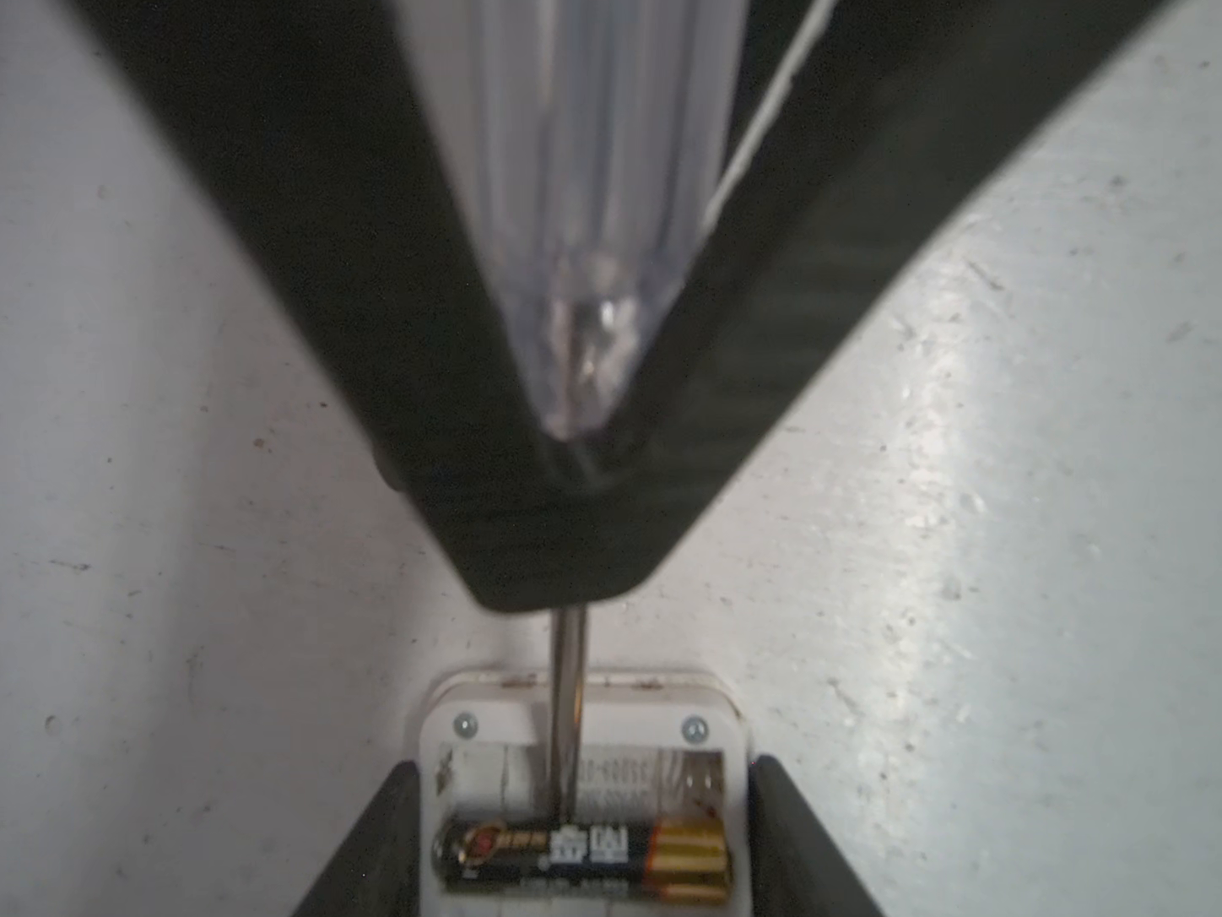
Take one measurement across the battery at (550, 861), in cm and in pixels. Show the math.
Real size ≈ 3.7 cm
Edge pixels: (434, 861), (730, 861)
Size in pixels = 730 − 434 = 296 px
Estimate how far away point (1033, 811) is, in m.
0.093
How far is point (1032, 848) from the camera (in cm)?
9.3
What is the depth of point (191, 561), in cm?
11.0
